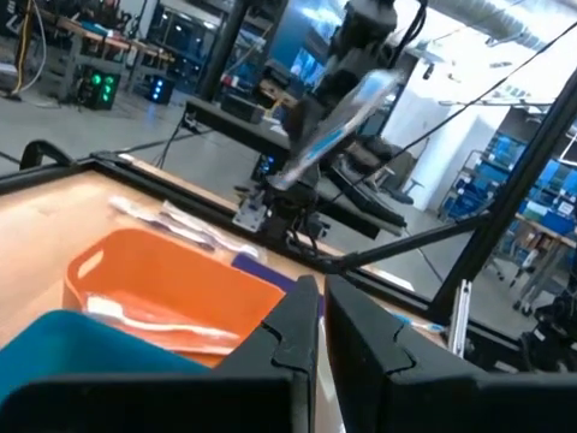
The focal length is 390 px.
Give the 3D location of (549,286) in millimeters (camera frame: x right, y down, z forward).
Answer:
(2583, 695, 3853)

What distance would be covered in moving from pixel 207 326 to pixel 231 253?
231 millimetres

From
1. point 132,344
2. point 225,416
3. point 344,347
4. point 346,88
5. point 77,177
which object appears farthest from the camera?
point 77,177

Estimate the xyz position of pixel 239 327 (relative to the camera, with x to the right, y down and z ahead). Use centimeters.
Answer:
(-5.5, 12.5, 43.4)

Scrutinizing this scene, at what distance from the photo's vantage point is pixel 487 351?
77.2 cm

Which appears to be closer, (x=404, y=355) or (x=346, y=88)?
(x=404, y=355)

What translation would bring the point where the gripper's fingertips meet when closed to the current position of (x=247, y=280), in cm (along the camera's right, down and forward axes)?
(-5.4, 5.0, 31.8)

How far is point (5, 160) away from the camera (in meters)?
2.35

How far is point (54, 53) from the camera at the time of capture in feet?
12.51

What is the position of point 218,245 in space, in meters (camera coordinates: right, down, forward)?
(-0.118, 0.049, 0.653)

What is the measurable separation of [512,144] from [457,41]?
136.2 cm

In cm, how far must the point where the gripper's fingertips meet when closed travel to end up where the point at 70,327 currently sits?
24.7

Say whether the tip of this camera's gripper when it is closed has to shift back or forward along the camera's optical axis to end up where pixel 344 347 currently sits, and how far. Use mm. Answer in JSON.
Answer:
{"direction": "back", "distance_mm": 26}

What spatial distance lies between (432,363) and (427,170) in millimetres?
5191

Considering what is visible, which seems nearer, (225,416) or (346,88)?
(225,416)

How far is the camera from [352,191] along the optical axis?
115.7 centimetres

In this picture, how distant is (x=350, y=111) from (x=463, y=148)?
4912 mm

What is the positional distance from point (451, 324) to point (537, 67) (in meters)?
4.47

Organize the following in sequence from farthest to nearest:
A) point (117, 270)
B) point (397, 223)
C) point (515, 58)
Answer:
point (515, 58)
point (397, 223)
point (117, 270)

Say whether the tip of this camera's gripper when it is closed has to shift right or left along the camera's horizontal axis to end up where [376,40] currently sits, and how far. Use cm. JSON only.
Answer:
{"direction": "right", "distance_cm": 9.4}

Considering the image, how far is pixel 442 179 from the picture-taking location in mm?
4910

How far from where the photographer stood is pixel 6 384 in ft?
0.80

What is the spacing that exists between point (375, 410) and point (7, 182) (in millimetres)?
600

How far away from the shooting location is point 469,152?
189.58 inches

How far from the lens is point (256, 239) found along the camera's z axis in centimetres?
74.3

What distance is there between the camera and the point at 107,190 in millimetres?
657

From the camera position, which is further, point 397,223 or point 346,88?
point 397,223
